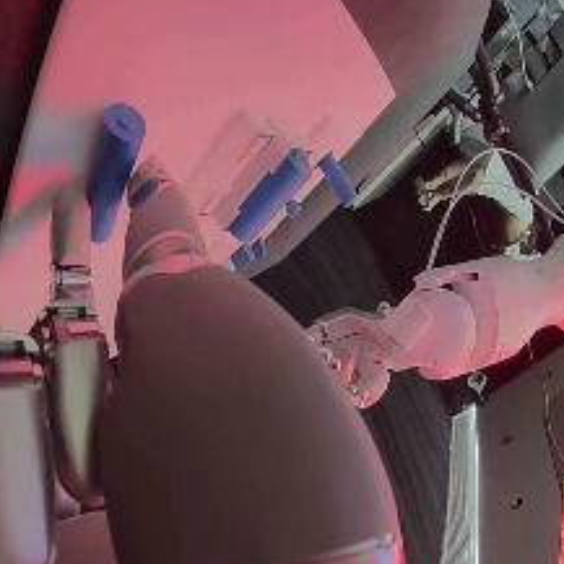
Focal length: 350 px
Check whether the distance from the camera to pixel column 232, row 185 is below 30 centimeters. Yes
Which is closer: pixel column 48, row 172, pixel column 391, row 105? pixel column 48, row 172
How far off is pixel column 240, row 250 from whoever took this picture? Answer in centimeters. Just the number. 36.6
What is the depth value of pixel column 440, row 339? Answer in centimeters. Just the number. 42.6
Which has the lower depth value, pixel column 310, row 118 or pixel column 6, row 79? pixel column 6, row 79
